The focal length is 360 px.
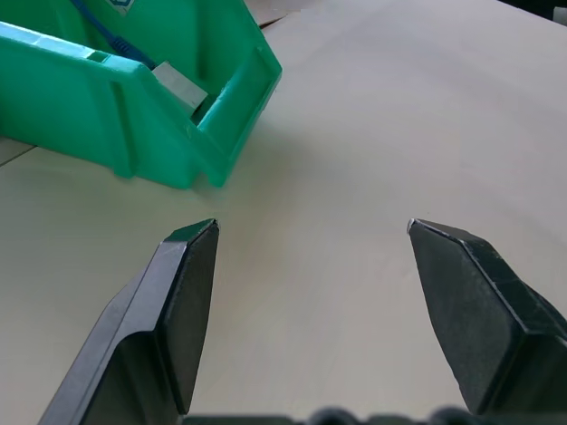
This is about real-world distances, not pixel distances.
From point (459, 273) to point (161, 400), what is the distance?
6.6 centimetres

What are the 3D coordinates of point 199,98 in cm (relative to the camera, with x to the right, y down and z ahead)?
(-5.6, -7.7, 24.0)

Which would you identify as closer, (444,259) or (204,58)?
(444,259)

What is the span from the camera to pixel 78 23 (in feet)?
0.759

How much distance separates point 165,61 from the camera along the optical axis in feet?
0.805

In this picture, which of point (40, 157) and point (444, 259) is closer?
point (444, 259)

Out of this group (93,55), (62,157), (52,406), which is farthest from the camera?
(62,157)

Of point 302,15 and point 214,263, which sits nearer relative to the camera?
point 214,263

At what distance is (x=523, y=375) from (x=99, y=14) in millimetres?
294

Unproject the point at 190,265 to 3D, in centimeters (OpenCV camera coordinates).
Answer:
(-1.9, 1.1, 7.4)

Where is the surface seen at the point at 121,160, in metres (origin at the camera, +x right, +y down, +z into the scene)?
(-0.092, -0.029, 0.202)

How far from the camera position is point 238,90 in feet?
0.686

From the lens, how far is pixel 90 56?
0.522 feet

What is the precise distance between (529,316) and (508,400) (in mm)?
17

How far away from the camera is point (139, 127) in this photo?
0.183 metres

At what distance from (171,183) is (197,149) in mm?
40

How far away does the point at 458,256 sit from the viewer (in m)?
0.077

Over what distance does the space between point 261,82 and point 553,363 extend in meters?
0.212

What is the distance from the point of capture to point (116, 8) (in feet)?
0.772

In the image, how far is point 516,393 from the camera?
0.062 meters

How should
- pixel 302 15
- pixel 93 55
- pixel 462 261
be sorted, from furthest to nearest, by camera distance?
pixel 302 15, pixel 93 55, pixel 462 261

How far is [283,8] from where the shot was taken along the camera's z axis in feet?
1.202
